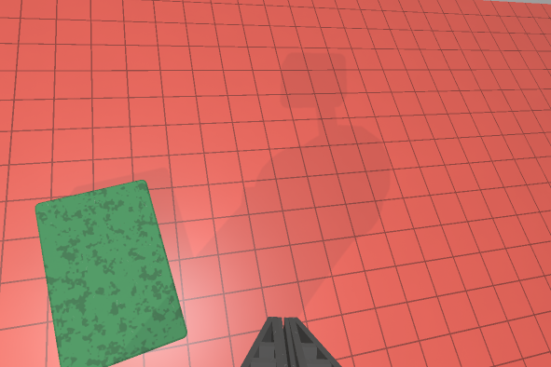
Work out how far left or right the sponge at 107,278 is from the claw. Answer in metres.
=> 0.091 m to the left
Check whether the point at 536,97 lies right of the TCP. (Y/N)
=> Y
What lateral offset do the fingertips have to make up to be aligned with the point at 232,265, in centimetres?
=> 2.6 cm to the left
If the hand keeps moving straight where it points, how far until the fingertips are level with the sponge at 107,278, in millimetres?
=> 70 mm
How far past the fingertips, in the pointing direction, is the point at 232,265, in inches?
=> 4.6 in
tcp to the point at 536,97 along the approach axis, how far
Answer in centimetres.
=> 27.5 cm
